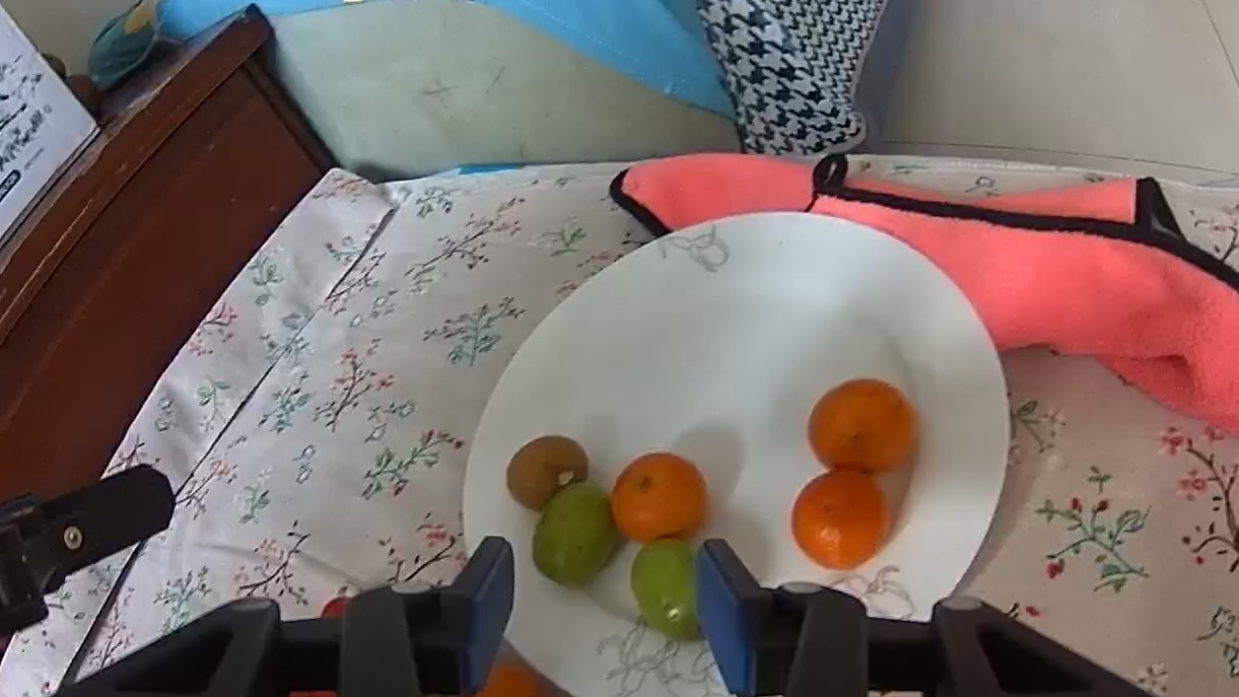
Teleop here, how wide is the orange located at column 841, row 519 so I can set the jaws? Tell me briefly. About 2.9 cm across.
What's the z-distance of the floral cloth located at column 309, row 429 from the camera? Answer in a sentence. It's about 37.7 cm away.
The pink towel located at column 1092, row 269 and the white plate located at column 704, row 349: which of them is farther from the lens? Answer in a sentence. My answer is the white plate.
